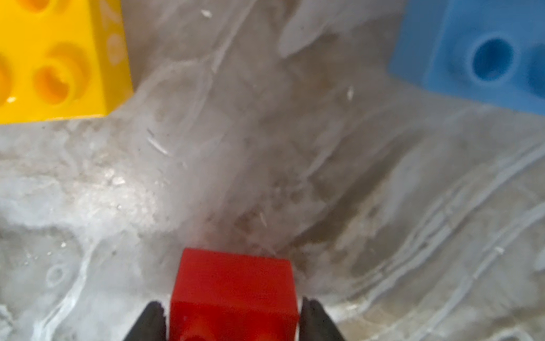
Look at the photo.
1. What distance is there between the red brick at (233, 285) and the yellow brick at (21, 32)?
The segment joining the red brick at (233, 285) and the yellow brick at (21, 32) has a length of 2.9 in.
2. What is the distance between the camera and the red brick at (233, 285)?
The red brick at (233, 285) appears at a camera distance of 3.7 in.
3. In this picture, how far from the camera is the yellow brick at (21, 32)?
From the viewpoint of this photo, the yellow brick at (21, 32) is 2.5 in away.
4. What is the direct line distance between the surface at (536, 236) and the surface at (284, 179)?
Taking depth into account, the surface at (536, 236) and the surface at (284, 179) are 2.9 in apart.
5. How far is the surface at (147, 96) from me, looking through this camera?
The distance from the camera to the surface at (147, 96) comes out to 3.4 in.
6. What is the depth value of the surface at (284, 179)?
The range from the camera to the surface at (284, 179) is 3.9 in.
7. Compute the depth of the surface at (536, 236) in camera coordinates.
The surface at (536, 236) is at a depth of 4.4 in.
